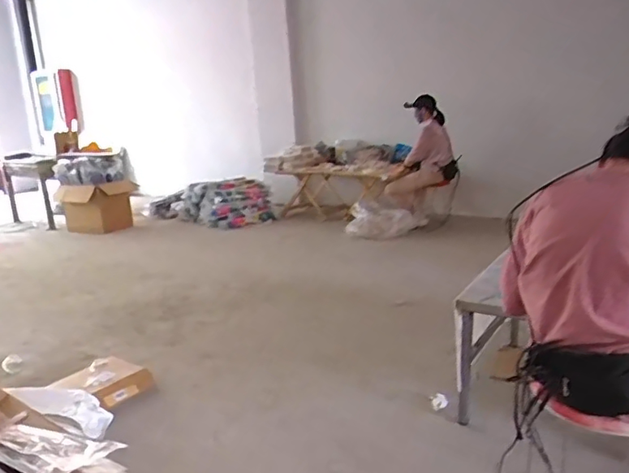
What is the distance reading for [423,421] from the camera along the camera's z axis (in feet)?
5.908

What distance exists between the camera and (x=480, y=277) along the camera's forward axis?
1895 mm

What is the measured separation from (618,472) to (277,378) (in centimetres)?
114.5

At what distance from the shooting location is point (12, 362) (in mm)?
2504

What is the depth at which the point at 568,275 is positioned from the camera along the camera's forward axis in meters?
1.078

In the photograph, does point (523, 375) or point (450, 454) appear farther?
point (450, 454)

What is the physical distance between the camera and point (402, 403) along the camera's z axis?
6.215 feet

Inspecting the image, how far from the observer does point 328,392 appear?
195.9 cm

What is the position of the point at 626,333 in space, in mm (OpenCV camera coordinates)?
(628, 195, 1064)

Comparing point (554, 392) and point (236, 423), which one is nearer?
point (554, 392)

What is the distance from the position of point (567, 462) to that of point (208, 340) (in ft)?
5.117

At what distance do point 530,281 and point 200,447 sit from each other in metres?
1.297

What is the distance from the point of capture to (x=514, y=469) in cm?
156.6

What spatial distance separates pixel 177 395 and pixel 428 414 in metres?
1.109

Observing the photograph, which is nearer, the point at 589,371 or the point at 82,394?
the point at 589,371

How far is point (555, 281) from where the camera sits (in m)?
1.132

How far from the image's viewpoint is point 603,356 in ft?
3.521

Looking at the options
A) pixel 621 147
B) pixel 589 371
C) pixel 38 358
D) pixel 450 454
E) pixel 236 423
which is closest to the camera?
pixel 589 371

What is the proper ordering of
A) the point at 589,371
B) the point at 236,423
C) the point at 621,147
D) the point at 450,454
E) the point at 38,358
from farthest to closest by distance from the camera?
the point at 38,358 → the point at 236,423 → the point at 450,454 → the point at 621,147 → the point at 589,371

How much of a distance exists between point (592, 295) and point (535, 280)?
11.3 cm

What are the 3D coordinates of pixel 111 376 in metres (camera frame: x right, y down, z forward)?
(-0.842, 0.581, 2.185)

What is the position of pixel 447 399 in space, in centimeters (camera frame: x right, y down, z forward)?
(48.6, 59.6, 193.1)

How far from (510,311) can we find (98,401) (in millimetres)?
1454
